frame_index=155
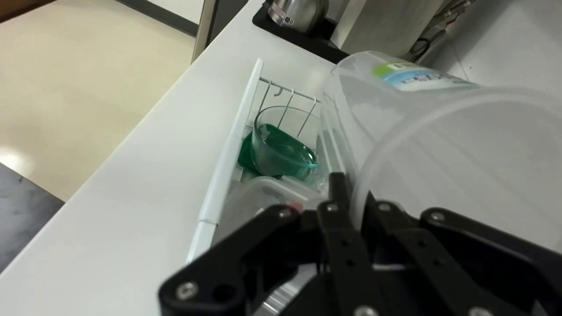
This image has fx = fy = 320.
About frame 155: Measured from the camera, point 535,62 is 643 millimeters away.
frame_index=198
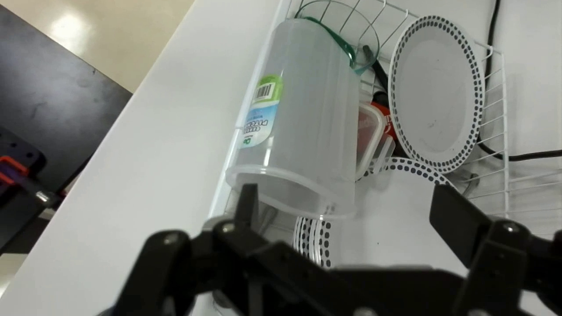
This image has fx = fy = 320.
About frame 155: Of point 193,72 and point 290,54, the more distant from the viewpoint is point 290,54.
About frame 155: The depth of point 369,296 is 74 millimeters.
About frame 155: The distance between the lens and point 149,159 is 496 millimeters.
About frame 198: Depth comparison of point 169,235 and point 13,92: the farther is point 13,92.
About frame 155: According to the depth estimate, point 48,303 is 335 millimeters from the camera.
